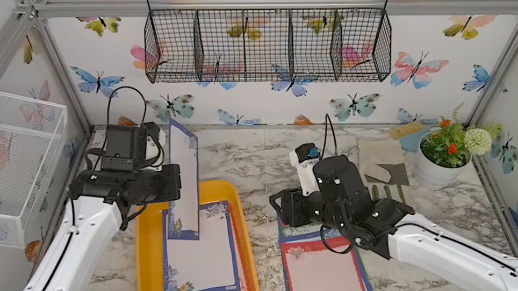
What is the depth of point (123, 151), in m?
0.62
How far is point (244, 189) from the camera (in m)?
1.10
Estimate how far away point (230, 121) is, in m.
1.26
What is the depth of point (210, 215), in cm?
103.1
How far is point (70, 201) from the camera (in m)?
0.54
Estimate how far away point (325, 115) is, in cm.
64.9
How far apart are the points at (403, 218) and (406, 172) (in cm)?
57.1
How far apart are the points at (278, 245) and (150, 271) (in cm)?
30.9
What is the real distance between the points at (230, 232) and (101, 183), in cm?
47.8
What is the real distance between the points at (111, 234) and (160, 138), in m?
0.26
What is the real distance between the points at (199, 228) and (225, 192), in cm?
11.3
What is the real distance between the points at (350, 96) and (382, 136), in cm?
15.4
